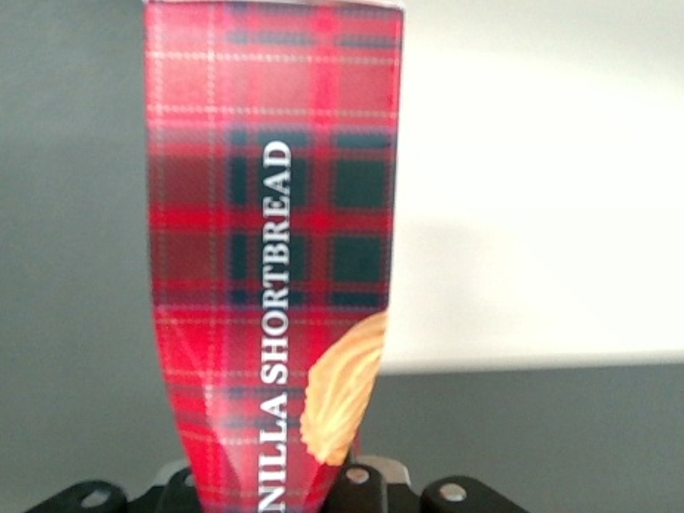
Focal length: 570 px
The image puts the box seen at 272,281 at a depth of 9.4 cm.
In camera coordinates, the surface at 114,192 has a depth of 35.8 cm.
Seen from the camera, the surface at 294,352 lies at a depth of 9.7 cm.
The surface at 209,99 appears at a camera distance of 8.7 cm.
From the lens, the surface at 68,155 is about 34.9 cm away.
In this photo, of the surface at 520,228 and the surface at 361,348, the one closer to the camera is the surface at 361,348.
The z-distance from the camera to the surface at 111,138 is 35.1 cm.
A straight line from the surface at 209,99 to the box seen at 272,281 would be 3.1 cm long.
